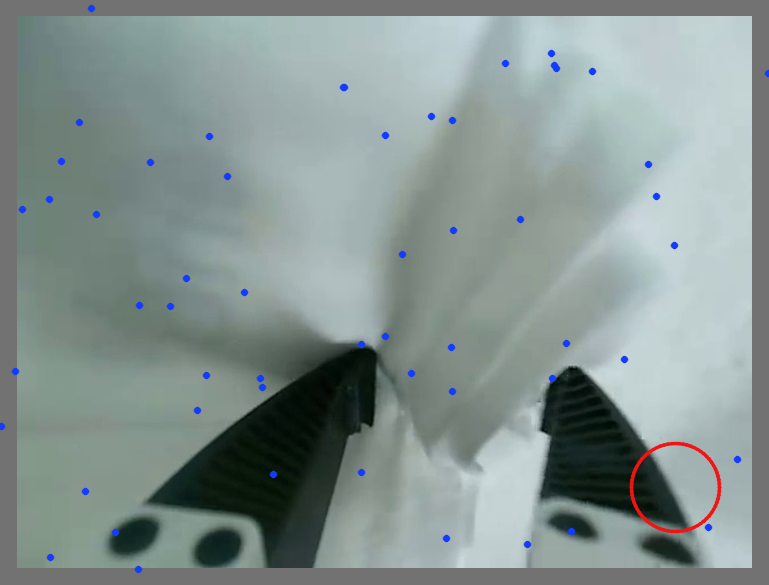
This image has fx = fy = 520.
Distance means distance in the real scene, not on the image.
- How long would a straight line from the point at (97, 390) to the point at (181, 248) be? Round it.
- 0.06 m
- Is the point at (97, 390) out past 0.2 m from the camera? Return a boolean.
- false
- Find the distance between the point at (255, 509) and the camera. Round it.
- 0.08 m
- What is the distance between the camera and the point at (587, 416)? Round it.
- 0.10 m
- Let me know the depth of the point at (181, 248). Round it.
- 0.11 m
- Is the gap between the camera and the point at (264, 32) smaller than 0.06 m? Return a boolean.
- false
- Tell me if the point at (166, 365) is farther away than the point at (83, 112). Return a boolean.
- true
